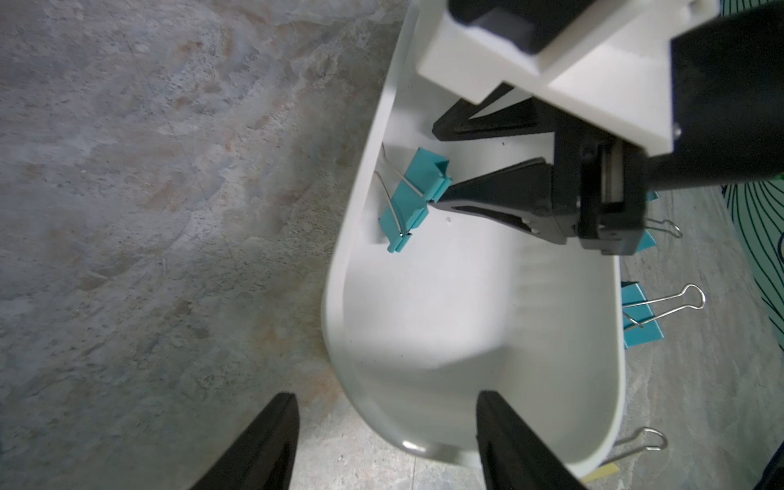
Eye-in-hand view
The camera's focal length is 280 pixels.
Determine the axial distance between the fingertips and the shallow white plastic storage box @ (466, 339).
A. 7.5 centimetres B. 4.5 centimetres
A. 7.5 centimetres
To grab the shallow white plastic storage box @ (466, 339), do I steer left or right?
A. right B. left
A. right
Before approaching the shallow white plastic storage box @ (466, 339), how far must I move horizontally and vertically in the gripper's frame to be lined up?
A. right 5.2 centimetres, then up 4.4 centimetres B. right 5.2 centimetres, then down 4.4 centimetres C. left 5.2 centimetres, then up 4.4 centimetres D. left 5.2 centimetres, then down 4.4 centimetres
B. right 5.2 centimetres, then down 4.4 centimetres
